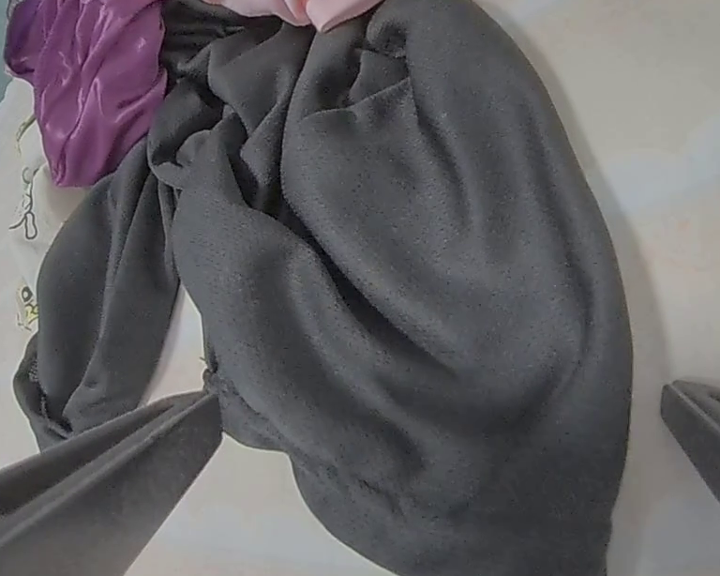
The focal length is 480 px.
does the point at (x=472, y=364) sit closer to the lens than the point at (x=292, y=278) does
Yes.
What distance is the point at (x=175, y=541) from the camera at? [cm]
About 18 centimeters.
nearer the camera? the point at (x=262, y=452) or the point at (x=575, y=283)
The point at (x=575, y=283).
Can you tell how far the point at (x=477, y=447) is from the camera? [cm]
About 11 centimeters.
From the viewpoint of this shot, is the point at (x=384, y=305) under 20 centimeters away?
Yes.
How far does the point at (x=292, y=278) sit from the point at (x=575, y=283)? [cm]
About 8 centimeters.
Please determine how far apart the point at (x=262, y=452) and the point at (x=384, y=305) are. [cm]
About 7 centimeters.
